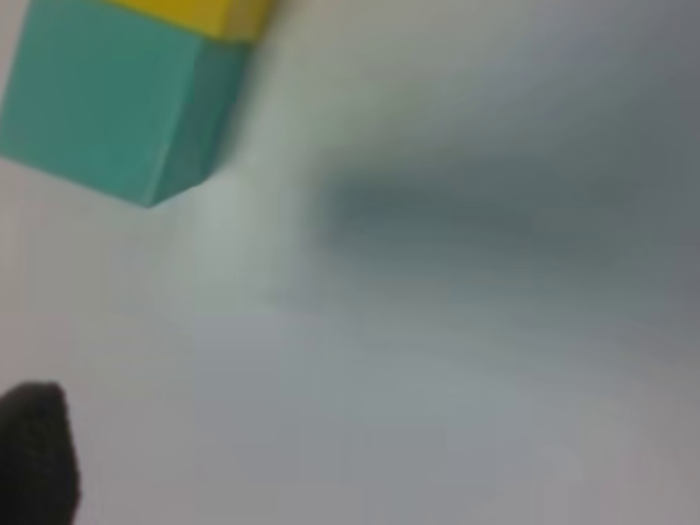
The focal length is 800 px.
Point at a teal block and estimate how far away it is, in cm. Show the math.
Position in the image: (120, 96)
Edge pixels: (89, 186), (144, 14)
Apparent span = sqrt((144 - 89)**2 + (186 - 14)**2) = 181 px
Actual span ~ 4.1 cm
Distance from the camera = focal length * actual span / apparent span = 800 * 4.1 / 181 = 18.1 cm
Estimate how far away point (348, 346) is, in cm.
20.8
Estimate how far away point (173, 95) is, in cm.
17.9
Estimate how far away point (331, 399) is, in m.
0.211
